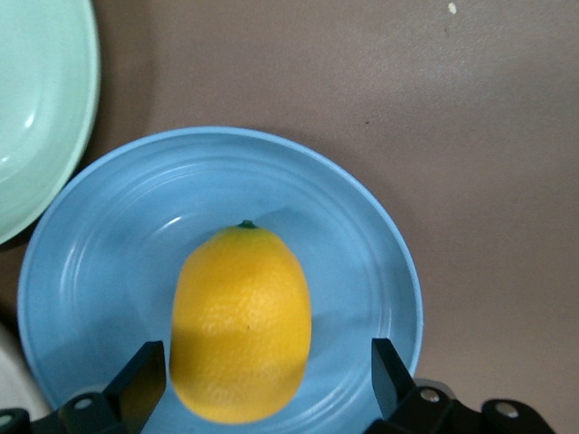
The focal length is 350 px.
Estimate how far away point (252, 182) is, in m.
0.169
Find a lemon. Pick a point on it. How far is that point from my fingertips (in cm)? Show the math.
Where the fingertips would meet: at (268, 345), depth ≈ 16.4 cm
Lemon: at (241, 325), depth ≈ 13.4 cm
Forward = object depth - fingertip depth = 13.4 - 16.4 = -3.0 cm
Right of the fingertips ≈ -0.9 cm
Down from the fingertips ≈ -1.9 cm
Distance = sqrt(forward^2 + right^2 + down^2) = sqrt((-3.0)^2 + (-0.9)^2 + (-1.9)^2) = 3.7 cm
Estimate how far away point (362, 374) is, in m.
0.183
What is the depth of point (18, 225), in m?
0.151
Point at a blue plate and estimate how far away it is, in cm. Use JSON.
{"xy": [362, 235], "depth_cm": 16.9}
